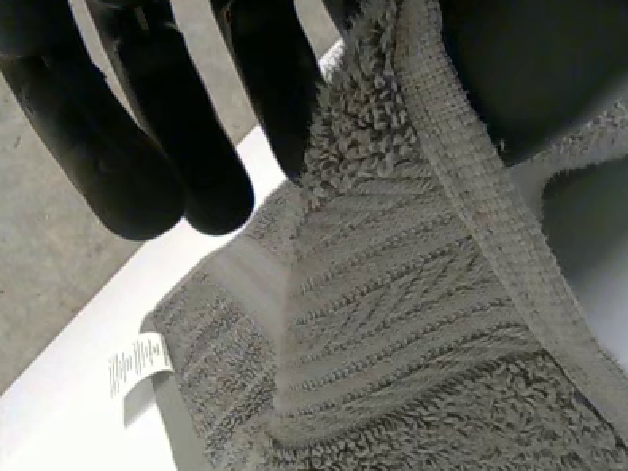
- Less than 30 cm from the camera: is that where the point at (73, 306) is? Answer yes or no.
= no
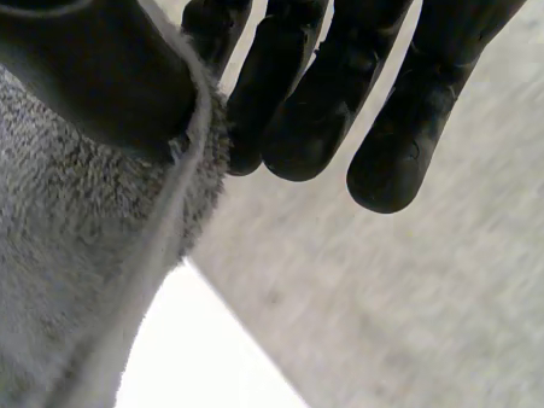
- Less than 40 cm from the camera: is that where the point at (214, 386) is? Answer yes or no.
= no
